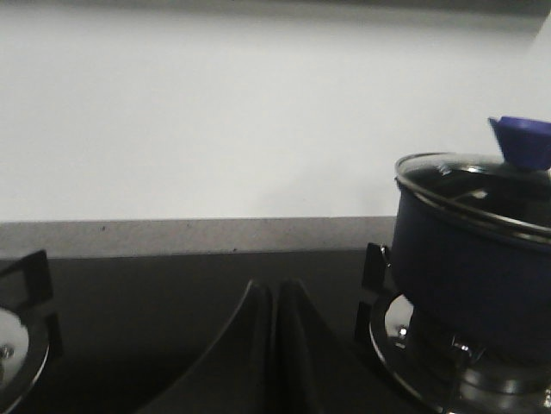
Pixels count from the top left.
Input: hey which is further back, the spot at column 365, row 14 or the spot at column 512, row 177
A. the spot at column 365, row 14 B. the spot at column 512, row 177
Output: A
Input: Looking at this photo, what's the depth of the spot at column 16, row 131?
A. 48.2 centimeters B. 98.6 centimeters C. 201.4 centimeters D. 23.6 centimeters
Output: A
Input: Roughly how far is the spot at column 512, row 177 from the spot at column 56, row 240 in the actual scene?
A. 45.9 centimeters B. 71.6 centimeters
Output: A
